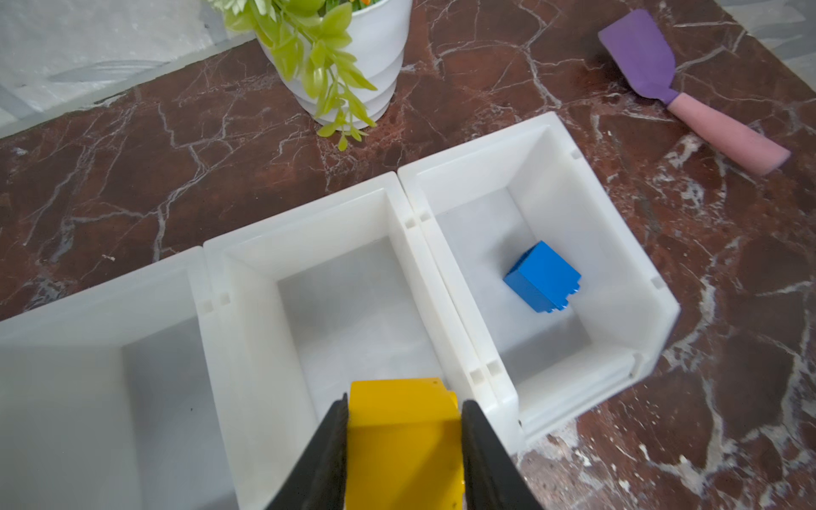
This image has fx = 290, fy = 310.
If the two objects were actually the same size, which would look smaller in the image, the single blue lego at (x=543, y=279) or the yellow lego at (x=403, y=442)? The single blue lego
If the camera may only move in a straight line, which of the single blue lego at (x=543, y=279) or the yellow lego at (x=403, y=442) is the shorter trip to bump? The yellow lego
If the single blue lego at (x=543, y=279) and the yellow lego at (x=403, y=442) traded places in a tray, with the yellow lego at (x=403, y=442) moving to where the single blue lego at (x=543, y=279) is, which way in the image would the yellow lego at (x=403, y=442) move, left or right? Right
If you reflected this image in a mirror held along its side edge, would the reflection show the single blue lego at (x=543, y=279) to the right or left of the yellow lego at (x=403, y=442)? Left
